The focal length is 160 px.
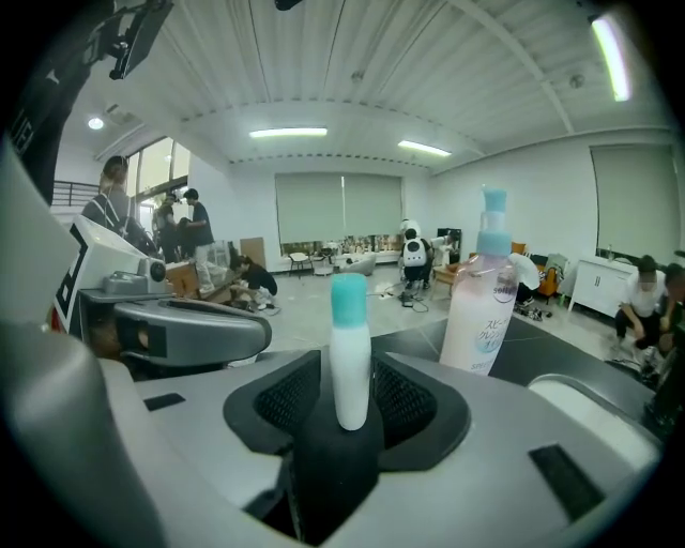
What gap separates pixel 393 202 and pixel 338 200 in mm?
1518

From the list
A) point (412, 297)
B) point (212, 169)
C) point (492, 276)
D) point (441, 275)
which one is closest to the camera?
point (492, 276)

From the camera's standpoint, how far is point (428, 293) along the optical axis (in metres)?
2.306

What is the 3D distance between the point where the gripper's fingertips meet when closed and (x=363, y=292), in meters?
0.045

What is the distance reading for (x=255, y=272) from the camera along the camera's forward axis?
6.659 feet

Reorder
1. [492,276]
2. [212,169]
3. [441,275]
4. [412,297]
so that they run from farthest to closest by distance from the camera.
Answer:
1. [212,169]
2. [412,297]
3. [441,275]
4. [492,276]

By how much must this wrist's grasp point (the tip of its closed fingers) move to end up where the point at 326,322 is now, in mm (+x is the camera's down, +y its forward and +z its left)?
(489, 1652, 176)

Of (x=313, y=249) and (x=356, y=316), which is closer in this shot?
(x=356, y=316)

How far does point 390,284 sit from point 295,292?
166.9cm

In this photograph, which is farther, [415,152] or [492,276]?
[415,152]

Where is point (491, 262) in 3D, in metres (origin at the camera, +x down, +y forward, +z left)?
(-0.008, 0.095, -0.109)

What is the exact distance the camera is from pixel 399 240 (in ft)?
14.539

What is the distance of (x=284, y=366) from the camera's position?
0.081 m

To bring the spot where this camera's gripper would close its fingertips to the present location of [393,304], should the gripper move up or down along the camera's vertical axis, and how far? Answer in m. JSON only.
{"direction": "down", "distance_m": 0.350}

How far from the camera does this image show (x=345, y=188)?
12.650 feet

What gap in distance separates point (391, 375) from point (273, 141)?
3.849 metres

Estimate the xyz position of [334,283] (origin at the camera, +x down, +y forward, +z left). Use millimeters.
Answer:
(6, 111, 6)

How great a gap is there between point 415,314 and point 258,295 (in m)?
2.053

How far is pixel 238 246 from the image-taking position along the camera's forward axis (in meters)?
3.524

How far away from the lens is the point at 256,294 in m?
2.066

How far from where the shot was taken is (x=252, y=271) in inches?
79.07

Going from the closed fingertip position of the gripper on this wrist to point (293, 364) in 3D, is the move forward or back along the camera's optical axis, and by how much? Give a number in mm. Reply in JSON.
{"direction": "back", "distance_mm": 21}

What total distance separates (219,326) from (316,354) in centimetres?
6.3

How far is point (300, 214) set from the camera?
3.824m

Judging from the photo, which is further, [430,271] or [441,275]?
[430,271]

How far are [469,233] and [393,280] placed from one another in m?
2.360

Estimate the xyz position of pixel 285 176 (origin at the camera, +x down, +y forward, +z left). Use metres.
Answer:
(-2.426, 3.512, 1.433)
